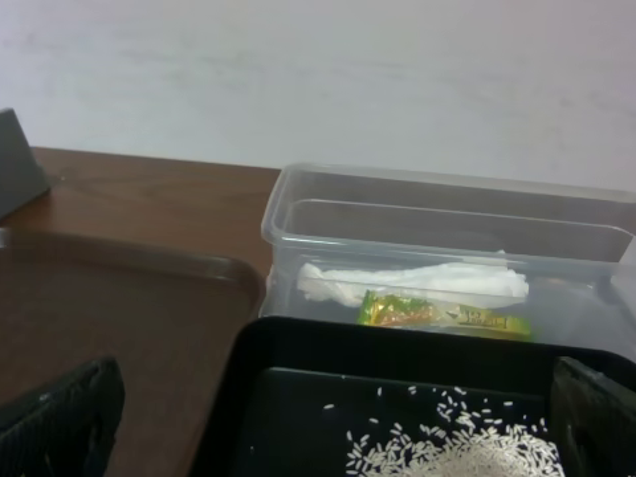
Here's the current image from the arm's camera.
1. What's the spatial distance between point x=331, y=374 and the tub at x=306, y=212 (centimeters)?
Close to 14.8 centimeters.
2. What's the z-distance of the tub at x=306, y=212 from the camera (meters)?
It's 0.390 meters away.
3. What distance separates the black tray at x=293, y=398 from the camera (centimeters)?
Somewhere near 28.7 centimeters.
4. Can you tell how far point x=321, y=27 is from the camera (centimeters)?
Roughly 52.3 centimeters.
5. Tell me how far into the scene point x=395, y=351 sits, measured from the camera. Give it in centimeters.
29.8 centimeters or so.
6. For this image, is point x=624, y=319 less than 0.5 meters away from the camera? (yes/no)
Yes
